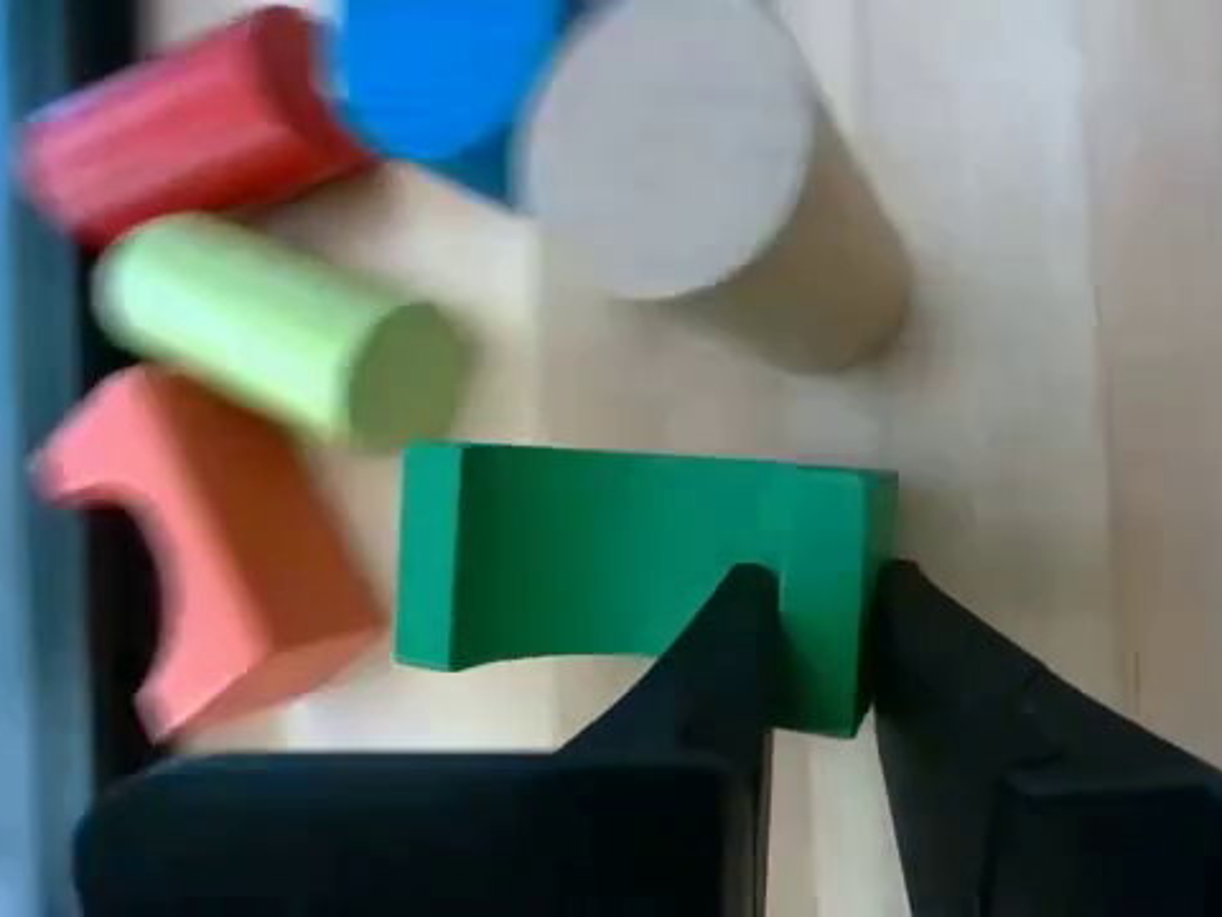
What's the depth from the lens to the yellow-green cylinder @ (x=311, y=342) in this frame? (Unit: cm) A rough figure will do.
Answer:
~13 cm
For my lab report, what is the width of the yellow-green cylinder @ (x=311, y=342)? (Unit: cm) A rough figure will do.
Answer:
~3 cm
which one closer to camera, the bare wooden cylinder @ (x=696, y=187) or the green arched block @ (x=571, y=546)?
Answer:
The bare wooden cylinder
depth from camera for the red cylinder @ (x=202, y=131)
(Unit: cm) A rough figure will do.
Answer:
~15 cm
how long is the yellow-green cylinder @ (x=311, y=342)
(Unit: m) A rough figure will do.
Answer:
~0.07 m
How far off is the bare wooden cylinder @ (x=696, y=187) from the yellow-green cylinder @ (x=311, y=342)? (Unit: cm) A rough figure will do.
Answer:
~9 cm
